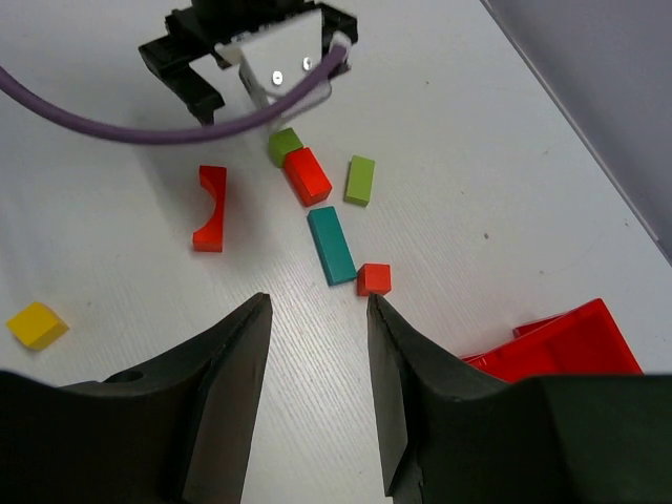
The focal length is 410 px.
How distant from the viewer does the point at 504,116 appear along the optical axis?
0.52 meters

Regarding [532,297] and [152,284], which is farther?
[532,297]

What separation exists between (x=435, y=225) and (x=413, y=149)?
0.309 ft

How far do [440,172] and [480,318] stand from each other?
0.551 feet

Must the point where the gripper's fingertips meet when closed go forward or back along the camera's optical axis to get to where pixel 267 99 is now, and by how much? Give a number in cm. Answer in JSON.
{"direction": "forward", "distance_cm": 8.6}

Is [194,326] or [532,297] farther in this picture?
[532,297]

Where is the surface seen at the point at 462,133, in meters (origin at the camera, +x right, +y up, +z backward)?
(0.152, 0.150, -0.493)

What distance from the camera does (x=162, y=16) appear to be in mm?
449

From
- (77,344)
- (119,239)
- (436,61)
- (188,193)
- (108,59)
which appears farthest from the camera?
(436,61)

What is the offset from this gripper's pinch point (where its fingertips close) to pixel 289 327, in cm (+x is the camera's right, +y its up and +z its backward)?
(-3.6, -4.5, -21.8)

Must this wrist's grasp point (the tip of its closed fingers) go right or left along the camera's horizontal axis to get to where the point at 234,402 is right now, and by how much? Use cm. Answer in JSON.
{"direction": "left", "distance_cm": 1.7}

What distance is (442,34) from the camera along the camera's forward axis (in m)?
0.55

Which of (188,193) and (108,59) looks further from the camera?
(108,59)

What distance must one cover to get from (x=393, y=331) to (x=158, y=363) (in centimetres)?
5.5

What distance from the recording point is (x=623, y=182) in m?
0.54

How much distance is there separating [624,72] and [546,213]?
0.665ft

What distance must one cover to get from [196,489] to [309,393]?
286mm

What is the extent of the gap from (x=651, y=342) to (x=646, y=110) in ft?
0.91

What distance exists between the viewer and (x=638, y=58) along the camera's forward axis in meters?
0.48

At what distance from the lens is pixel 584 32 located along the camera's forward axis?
517 mm

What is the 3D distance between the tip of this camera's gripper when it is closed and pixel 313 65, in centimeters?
15.9

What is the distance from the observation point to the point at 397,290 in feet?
1.32

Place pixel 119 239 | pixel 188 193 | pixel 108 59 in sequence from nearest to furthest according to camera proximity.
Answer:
pixel 119 239
pixel 188 193
pixel 108 59

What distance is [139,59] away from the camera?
42.4 centimetres

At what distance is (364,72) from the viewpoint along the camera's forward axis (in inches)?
19.29

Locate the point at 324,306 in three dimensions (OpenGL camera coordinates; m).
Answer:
(-0.011, -0.044, -0.382)

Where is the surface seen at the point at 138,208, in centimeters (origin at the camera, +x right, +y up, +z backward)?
(-18.0, 4.5, -37.1)
